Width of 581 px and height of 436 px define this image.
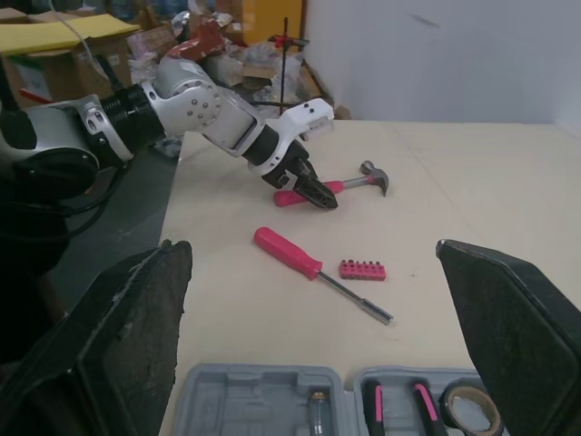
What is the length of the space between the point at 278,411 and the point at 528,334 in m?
0.232

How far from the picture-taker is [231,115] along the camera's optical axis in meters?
0.383

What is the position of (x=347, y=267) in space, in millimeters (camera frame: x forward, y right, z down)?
(377, 59, 50)

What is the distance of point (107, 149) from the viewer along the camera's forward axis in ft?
1.115

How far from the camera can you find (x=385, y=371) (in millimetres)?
281

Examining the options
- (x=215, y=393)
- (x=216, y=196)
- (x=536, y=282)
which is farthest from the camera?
(x=216, y=196)

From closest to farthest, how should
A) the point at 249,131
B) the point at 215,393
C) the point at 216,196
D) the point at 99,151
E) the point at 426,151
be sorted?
the point at 215,393 → the point at 99,151 → the point at 249,131 → the point at 216,196 → the point at 426,151

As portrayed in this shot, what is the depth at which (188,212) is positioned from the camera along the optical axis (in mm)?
439

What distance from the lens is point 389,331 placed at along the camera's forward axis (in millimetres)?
327

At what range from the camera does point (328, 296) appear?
35.5 cm

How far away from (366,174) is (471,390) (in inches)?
12.93

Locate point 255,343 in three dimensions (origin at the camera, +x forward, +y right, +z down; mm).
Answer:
(305, -31, 106)

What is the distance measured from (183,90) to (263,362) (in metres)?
0.261

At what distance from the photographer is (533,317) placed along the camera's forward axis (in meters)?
0.063

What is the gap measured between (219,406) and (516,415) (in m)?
0.233

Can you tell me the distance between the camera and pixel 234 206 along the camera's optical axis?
1.485ft

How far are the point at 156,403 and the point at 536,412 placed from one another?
0.072 meters

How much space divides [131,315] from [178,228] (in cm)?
36.7

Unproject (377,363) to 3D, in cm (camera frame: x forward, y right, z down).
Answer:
(30.0, 7.2, 12.2)

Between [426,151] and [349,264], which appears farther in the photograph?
[426,151]

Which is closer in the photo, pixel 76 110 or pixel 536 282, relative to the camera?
pixel 536 282

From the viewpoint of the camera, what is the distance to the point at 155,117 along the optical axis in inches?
13.52
